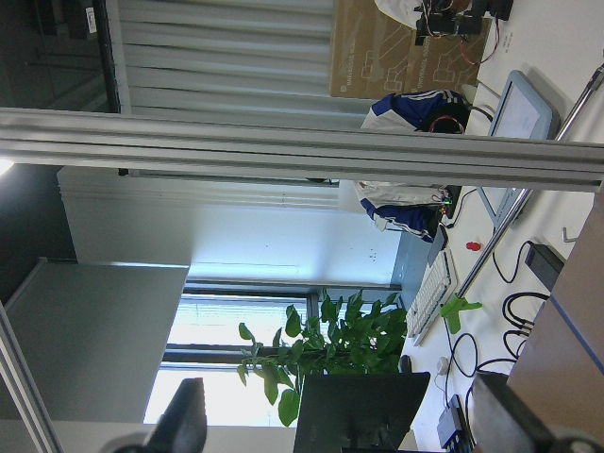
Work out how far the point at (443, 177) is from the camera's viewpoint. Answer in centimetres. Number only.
56.5
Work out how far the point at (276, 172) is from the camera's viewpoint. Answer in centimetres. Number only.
55.8
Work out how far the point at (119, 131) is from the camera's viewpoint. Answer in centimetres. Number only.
52.8
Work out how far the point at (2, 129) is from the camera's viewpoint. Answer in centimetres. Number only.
52.1
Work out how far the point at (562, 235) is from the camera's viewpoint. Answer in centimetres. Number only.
80.7
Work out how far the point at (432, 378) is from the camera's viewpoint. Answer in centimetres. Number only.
142.5
